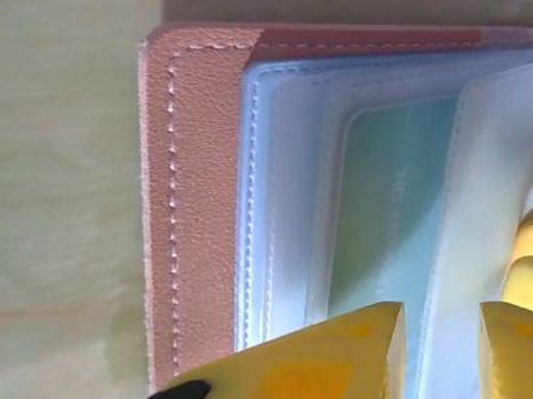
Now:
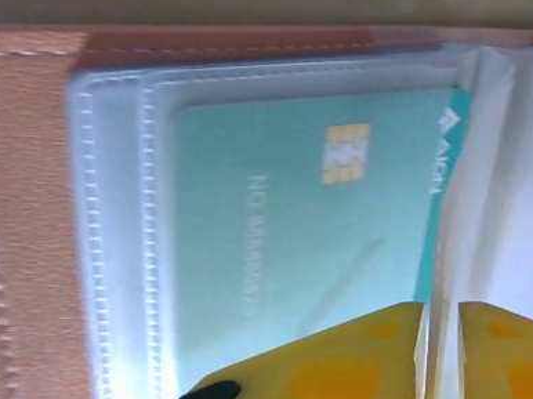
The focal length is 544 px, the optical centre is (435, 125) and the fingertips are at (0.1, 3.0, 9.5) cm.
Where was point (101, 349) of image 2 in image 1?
[244, 316]
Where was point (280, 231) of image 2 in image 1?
[411, 224]
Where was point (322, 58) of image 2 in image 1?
[439, 55]
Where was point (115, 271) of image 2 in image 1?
[260, 242]
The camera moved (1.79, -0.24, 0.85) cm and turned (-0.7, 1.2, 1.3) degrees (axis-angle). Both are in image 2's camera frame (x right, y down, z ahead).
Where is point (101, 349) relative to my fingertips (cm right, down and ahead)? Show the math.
Match in image 1: (244, 316)
Lens distortion: small
Without the rotation = (244, 316) rotated by (0.7, -1.2, -1.3) degrees = (236, 314)
Disparity in x = 236 − 101 = 135 px
Pixels from centre = 236 − 435 = -199 px
Depth = (focal length × move right − pixels from centre × move ahead) ÷ disparity = (544 × 1.79 − (-199) × 0.85) ÷ 135 = (973.76 − (-169.15)) ÷ 135 = 1142.91 ÷ 135 = 8.5 cm
Right of the camera = (x − centre x) × depth ÷ focal length = (101 − 435) × 8.5 ÷ 544 = -5.2 cm
Down from the camera = (y − centre y) × depth ÷ focal length = (349 − 125) × 8.5 ÷ 544 = 3.5 cm
Offset = (right, down, depth) − fingertips = (-5.2, 3.5, 8.5) − (0.1, 3.0, 9.5) = (-5.3, 0.5, -1.0) cm
Between the fingers? no
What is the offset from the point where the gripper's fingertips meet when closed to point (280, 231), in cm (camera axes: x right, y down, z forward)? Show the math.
Match in image 1: (411, 224)
Lens distortion: small
Without the rotation = (411, 224) rotated by (0.7, -1.2, -1.3) degrees = (402, 218)
Disparity in x = 402 − 280 = 122 px
Pixels from centre = 402 − 435 = -33 px
Depth = (focal length × move right − pixels from centre × move ahead) ÷ disparity = (544 × 1.79 − (-33) × 0.85) ÷ 122 = (973.76 − (-28.05)) ÷ 122 = 1001.81 ÷ 122 = 8.2 cm
Right of the camera = (x − centre x) × depth ÷ focal length = (280 − 435) × 8.2 ÷ 544 = -2.3 cm
Down from the camera = (y − centre y) × depth ÷ focal length = (231 − 125) × 8.2 ÷ 544 = 1.6 cm
Offset = (right, down, depth) − fingertips = (-2.3, 1.6, 8.2) − (0.1, 3.0, 9.5) = (-2.4, -1.4, -1.3) cm
Between the fingers? no
